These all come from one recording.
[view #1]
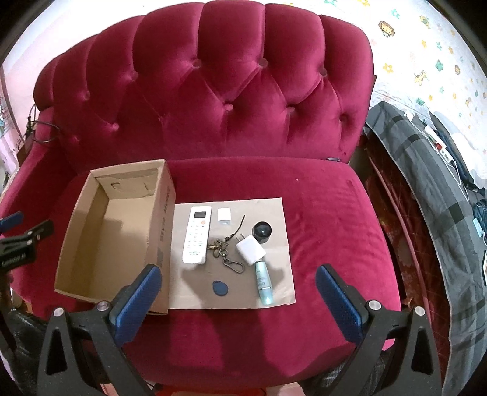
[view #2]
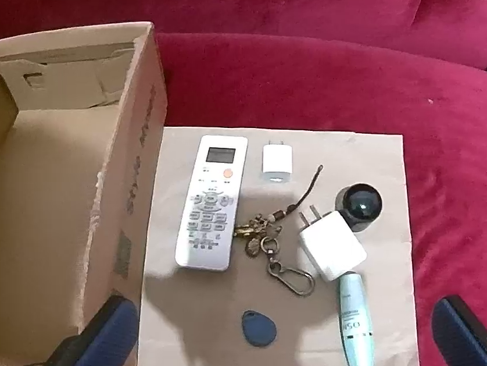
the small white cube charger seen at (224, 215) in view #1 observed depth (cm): 39.9
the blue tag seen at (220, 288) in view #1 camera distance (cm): 33.7
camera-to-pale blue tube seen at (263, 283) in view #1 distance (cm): 33.2
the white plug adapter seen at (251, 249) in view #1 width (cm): 4.2
